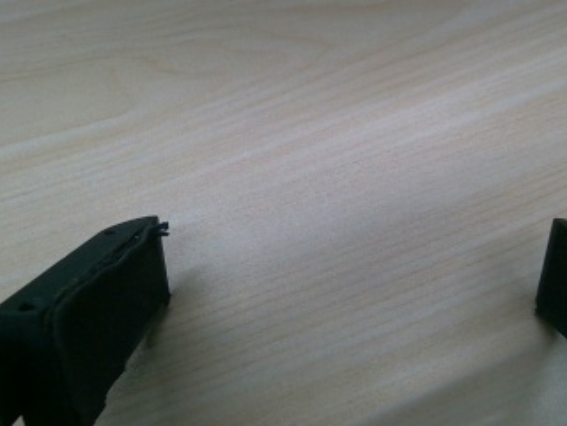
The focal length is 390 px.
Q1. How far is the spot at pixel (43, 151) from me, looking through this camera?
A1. I'd say 12.7 centimeters.

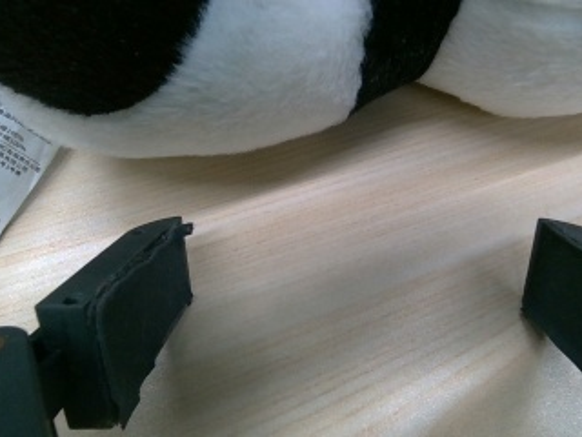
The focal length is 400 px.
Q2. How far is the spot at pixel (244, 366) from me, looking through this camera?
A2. I'd say 9.6 centimeters.

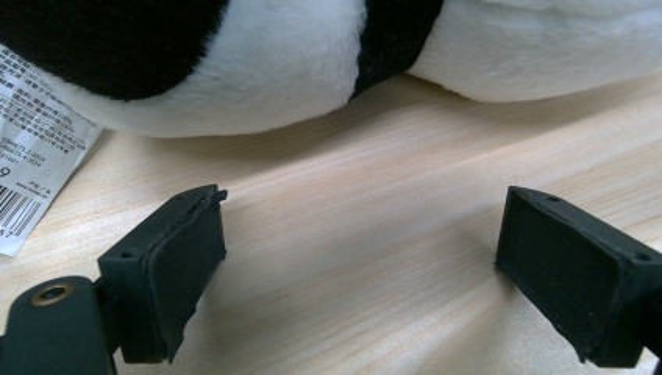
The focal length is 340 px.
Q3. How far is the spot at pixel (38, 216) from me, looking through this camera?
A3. I'd say 10.7 centimeters.

